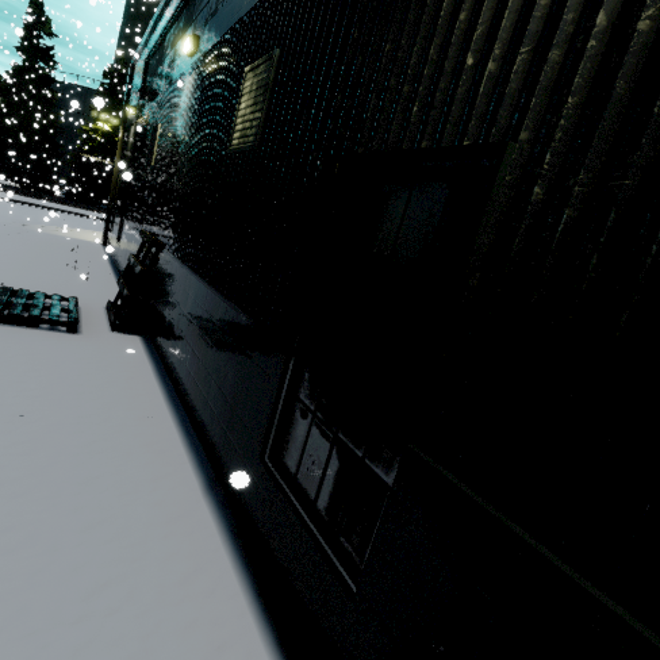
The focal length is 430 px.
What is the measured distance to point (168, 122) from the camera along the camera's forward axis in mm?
9593

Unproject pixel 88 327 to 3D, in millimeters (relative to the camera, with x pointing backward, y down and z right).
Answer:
(-7913, -30, -4572)

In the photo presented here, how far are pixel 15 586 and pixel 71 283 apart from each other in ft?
32.4

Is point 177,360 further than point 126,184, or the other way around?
point 126,184

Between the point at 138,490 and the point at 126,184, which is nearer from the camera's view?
the point at 138,490

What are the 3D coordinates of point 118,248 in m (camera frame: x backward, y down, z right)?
(-15.04, -2.90, -7.56)

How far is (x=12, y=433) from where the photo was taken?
4161mm

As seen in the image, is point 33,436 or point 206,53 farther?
point 206,53

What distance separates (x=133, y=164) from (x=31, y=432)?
12.6 meters

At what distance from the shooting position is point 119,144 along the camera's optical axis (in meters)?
18.5

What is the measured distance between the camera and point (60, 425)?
14.9 ft

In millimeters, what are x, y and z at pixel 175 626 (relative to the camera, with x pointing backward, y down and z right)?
(-2732, 1944, -1014)

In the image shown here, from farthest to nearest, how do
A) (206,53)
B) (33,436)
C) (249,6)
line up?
(206,53)
(249,6)
(33,436)

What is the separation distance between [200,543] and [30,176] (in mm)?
48966

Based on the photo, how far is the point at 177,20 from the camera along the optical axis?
438 inches

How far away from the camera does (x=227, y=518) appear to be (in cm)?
389

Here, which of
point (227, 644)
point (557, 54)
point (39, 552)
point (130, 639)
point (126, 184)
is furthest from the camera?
point (126, 184)

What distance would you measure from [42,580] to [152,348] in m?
5.41

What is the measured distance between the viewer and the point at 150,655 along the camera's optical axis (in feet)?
8.23

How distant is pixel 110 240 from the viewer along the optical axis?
1809 cm

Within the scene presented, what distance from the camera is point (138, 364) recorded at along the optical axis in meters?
6.85

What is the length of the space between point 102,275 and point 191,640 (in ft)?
41.0

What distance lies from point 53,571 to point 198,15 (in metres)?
10.3
